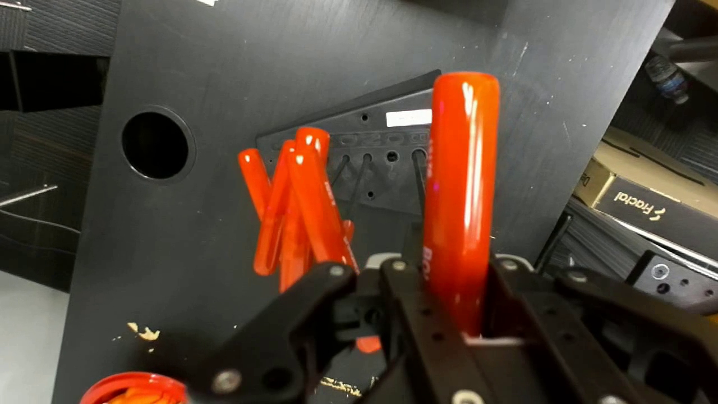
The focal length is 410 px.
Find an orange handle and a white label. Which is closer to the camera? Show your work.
Orange handle: pixel (464, 104), depth ≈ 12.2 cm
White label: pixel (402, 118), depth ≈ 37.8 cm
Comparison: 12.2 < 37.8
Answer: orange handle
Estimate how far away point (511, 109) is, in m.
0.412
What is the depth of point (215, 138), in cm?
43.4
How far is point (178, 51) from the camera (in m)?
0.410
